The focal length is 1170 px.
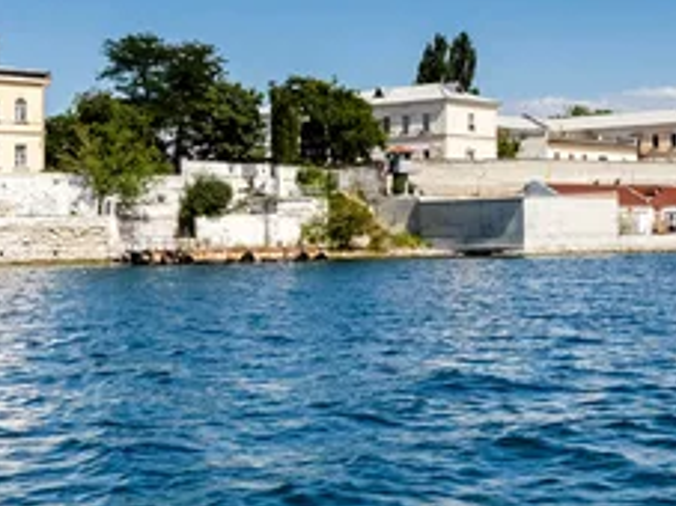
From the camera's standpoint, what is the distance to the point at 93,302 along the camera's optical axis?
37901 mm

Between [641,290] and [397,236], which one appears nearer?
[641,290]

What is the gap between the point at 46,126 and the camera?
248 ft

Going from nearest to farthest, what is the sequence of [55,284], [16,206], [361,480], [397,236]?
[361,480]
[55,284]
[16,206]
[397,236]

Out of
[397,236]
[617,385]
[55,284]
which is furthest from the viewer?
[397,236]

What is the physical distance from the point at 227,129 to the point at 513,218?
1941 cm

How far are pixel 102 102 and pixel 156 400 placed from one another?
62719 mm

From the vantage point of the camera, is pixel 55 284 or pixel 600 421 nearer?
pixel 600 421

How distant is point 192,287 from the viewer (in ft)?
151

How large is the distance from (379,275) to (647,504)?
4327 cm

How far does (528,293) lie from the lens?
40108mm

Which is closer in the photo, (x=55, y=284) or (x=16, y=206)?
(x=55, y=284)

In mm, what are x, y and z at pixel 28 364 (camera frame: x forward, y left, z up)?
(21551, 5565, -2021)

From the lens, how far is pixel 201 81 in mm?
76602

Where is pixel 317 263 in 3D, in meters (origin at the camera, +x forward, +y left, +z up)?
(67.25, 1.14, -0.61)

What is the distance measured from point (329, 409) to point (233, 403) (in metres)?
1.57

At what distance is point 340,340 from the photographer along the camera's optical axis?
82.7 feet

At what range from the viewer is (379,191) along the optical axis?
79869mm

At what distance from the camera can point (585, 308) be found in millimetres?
33158

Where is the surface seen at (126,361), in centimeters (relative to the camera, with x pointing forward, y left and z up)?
(2189, 387, -201)

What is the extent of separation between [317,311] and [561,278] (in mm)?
19185

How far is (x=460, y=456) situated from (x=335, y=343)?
12.1 meters

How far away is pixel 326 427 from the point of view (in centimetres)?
1468
